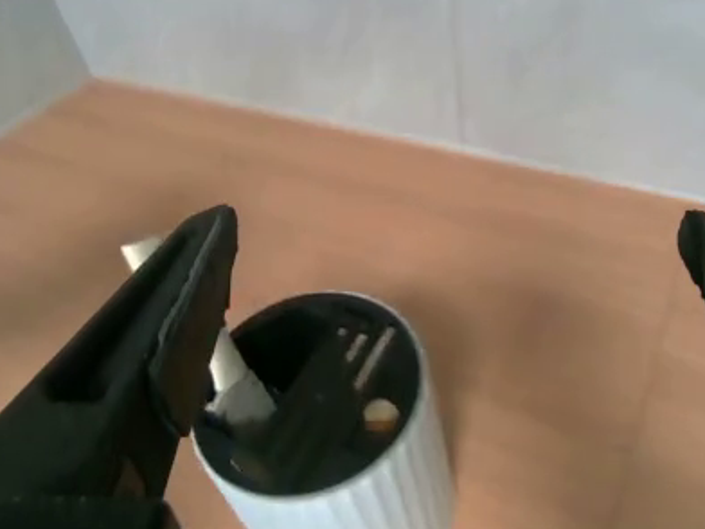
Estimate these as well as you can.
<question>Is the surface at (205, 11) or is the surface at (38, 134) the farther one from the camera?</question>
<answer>Comparing the surface at (38, 134) and the surface at (205, 11), the more distant object is the surface at (38, 134).</answer>
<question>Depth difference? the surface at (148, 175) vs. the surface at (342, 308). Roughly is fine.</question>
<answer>Depth-wise, the surface at (148, 175) exceeds the surface at (342, 308) by 56cm.</answer>
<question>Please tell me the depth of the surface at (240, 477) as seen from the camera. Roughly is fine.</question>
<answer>Relative to the camera, the surface at (240, 477) sits at a depth of 35cm.</answer>
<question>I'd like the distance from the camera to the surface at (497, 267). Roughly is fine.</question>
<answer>As far as I can tell, the surface at (497, 267) is 70cm from the camera.</answer>
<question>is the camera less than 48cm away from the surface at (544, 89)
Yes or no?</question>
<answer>no</answer>
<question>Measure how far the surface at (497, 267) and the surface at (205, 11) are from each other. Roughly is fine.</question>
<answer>The real-world distance between the surface at (497, 267) and the surface at (205, 11) is approximately 60cm.</answer>
